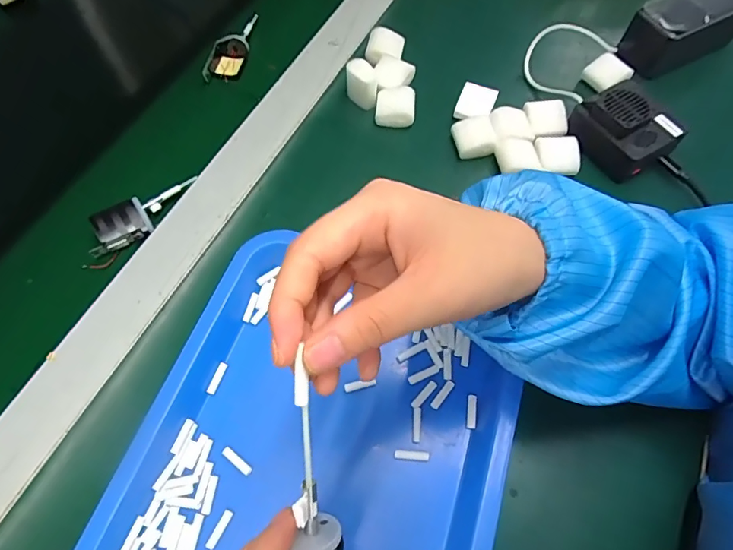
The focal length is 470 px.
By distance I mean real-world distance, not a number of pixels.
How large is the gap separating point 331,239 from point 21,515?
0.29 meters

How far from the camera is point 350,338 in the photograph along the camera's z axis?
0.17m

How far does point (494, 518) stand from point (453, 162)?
0.29m

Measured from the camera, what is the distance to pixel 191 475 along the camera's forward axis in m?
0.30

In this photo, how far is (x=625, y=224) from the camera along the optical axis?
8.75 inches

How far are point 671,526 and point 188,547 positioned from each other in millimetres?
306

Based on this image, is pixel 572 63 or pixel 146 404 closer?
pixel 146 404

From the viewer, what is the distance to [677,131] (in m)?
0.42

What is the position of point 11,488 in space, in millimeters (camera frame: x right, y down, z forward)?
(-230, 138, 303)

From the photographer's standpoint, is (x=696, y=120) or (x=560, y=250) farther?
(x=696, y=120)

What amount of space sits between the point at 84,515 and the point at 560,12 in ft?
2.27

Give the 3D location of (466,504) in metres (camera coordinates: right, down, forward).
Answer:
(0.064, 0.147, 0.299)

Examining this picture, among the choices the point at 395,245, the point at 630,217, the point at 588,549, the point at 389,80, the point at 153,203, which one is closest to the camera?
the point at 395,245

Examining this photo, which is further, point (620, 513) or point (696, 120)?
point (696, 120)

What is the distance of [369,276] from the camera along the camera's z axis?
213 millimetres

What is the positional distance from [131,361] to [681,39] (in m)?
0.57

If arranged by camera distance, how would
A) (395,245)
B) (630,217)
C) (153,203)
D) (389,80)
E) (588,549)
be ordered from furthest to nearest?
(389,80) > (153,203) > (588,549) > (630,217) > (395,245)

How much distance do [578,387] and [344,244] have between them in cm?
17.1

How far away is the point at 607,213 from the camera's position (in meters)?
0.23

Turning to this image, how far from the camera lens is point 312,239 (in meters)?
0.17

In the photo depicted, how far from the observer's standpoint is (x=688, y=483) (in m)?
0.31

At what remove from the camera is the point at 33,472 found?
30.4 cm

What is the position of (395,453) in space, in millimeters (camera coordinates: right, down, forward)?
(19, 118, 310)
